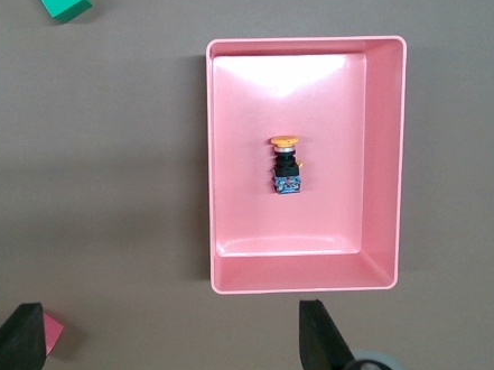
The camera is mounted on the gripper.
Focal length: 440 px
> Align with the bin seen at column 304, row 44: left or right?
Right.
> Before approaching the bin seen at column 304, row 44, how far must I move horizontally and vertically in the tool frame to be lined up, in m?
Right 0.143 m, up 0.147 m.
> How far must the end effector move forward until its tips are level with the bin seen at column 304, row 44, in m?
About 0.395 m.
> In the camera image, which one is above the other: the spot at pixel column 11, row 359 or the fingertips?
The fingertips.
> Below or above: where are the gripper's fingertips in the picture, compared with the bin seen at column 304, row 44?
Below.
